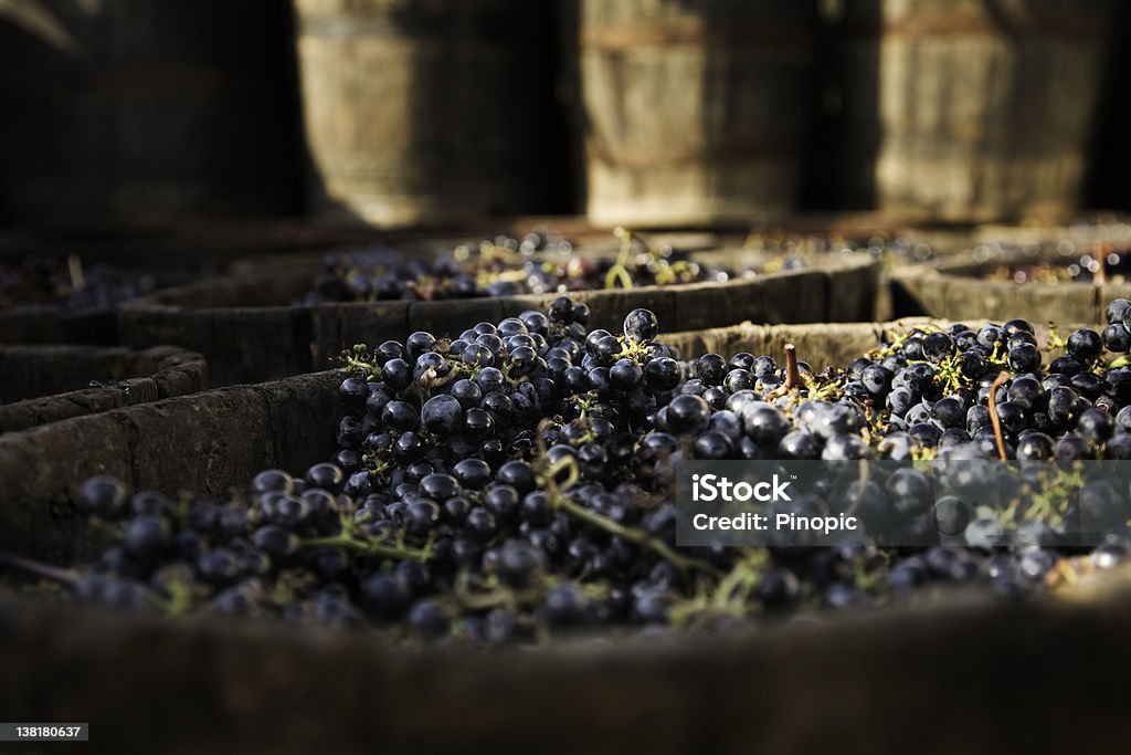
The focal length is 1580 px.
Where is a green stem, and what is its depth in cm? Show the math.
Pixel: (634, 536)
Endpoints: (556, 501), (720, 575)
Size in pixels = √((720 - 556)² + (575 - 501)²) = 180 px
Real size ≈ 7.8 cm
Distance from the camera = focal length · real size / size in pixels = 1580 · 7.8 / 180 = 68.5 cm
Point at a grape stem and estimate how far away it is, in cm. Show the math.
Pixel: (370, 548)
Endpoints: (303, 539), (431, 556)
Size in pixels = √((431 - 303)² + (556 - 539)²) = 129 px
Real size ≈ 5.6 cm
Distance from the camera = focal length · real size / size in pixels = 1580 · 5.6 / 129 = 68.6 cm
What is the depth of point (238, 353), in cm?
102.9
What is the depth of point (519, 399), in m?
0.81
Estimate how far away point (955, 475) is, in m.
0.73
